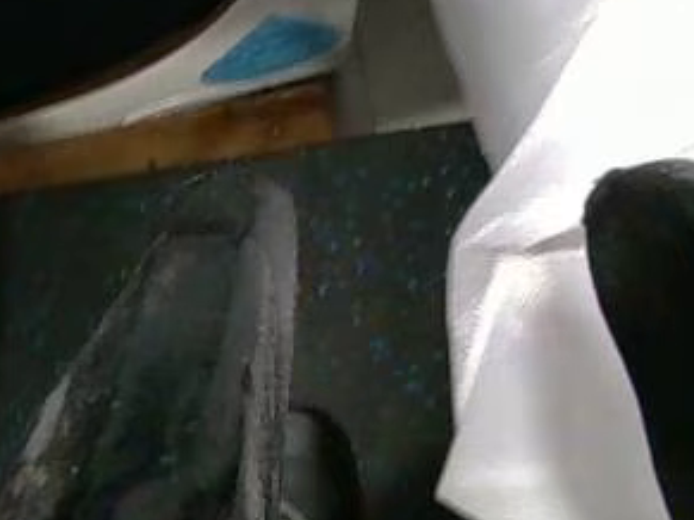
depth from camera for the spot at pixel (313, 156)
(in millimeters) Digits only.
664
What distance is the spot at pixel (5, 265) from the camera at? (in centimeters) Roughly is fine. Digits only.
66
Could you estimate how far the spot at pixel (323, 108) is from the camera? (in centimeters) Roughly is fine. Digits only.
75
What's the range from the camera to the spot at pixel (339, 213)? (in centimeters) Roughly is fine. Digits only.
66
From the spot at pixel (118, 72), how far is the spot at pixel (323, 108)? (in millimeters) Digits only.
197
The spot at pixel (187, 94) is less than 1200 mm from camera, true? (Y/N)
Y.
